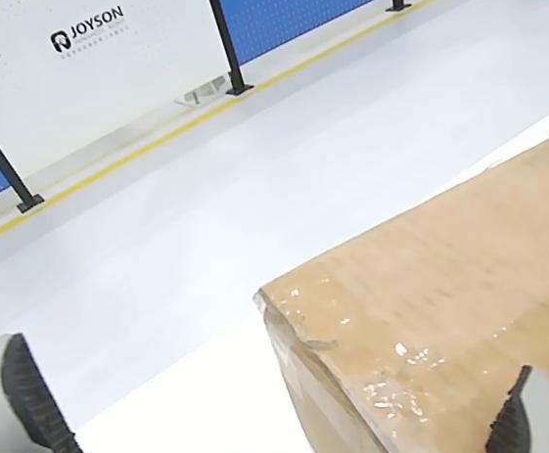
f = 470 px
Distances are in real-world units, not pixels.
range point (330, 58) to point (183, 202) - 1.5 m
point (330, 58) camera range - 3.1 m
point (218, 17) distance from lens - 2.8 m
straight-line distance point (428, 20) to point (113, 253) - 2.5 m
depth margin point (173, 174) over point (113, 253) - 0.4 m
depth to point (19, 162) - 2.4 m
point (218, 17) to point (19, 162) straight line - 1.3 m
